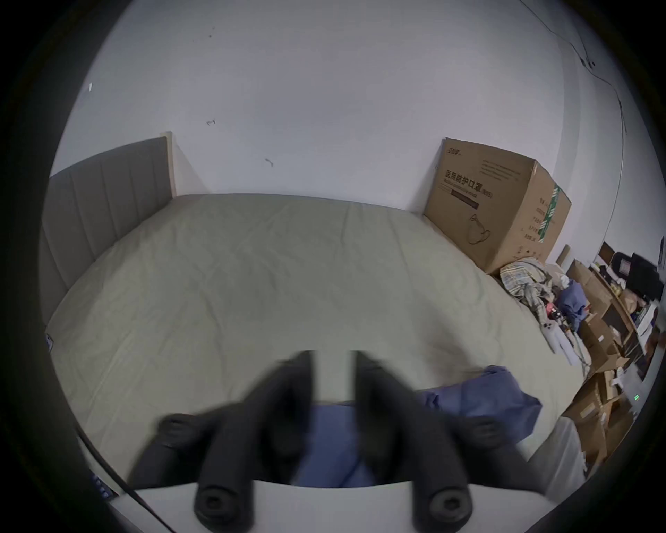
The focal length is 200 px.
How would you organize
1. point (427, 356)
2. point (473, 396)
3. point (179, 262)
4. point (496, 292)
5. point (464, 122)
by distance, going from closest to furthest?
point (473, 396) → point (427, 356) → point (179, 262) → point (496, 292) → point (464, 122)

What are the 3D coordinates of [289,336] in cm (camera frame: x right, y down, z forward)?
(-7.6, 12.1, 32.4)

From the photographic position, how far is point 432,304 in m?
0.45

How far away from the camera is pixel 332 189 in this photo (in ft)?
3.31

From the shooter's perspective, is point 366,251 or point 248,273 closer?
point 248,273

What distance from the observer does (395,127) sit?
0.82 meters

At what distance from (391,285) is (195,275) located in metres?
0.48

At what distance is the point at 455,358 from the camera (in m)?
0.32

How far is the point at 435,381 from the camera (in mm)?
280

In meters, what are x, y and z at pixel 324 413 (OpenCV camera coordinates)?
(-0.012, 0.200, 0.221)

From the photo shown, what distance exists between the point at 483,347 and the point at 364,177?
0.94m

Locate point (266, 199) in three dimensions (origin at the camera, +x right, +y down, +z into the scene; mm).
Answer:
(-321, -330, 880)

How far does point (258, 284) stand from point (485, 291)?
2.262 ft

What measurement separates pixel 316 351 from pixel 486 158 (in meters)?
0.97

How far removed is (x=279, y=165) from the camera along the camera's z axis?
2.935ft

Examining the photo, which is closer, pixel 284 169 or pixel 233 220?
pixel 233 220

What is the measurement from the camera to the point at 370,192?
1038mm

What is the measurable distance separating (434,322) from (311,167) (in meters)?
0.90

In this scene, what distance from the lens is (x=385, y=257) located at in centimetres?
59.5

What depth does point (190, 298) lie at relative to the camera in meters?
0.34

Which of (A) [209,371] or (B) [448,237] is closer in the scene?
(A) [209,371]

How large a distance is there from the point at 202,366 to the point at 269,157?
95.5 cm

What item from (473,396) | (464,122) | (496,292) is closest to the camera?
(473,396)
